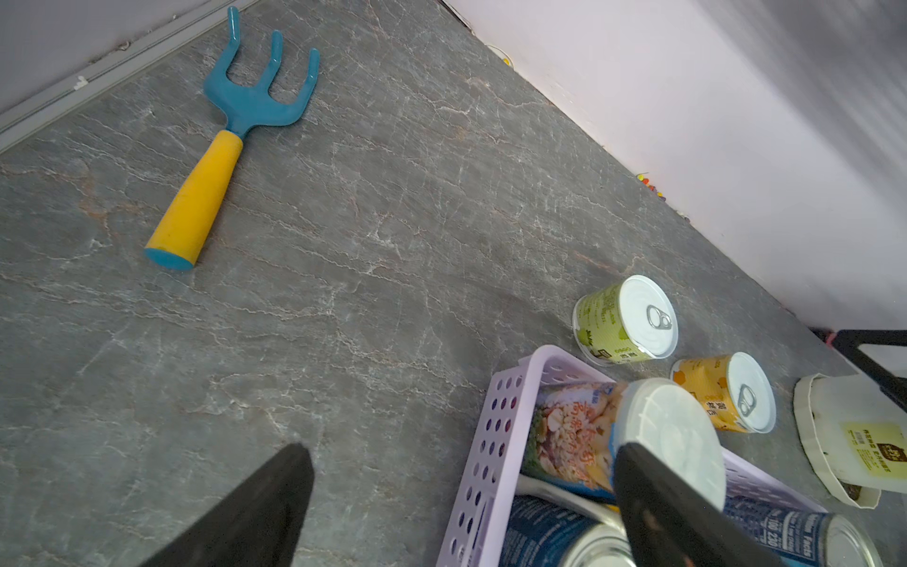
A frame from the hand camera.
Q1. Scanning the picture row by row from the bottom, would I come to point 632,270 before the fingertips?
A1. No.

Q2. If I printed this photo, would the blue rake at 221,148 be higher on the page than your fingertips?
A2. Yes.

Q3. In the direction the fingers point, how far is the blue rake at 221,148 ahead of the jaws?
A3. Still 0.187 m.

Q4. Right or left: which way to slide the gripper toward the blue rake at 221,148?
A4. For the blue rake at 221,148, it's left.

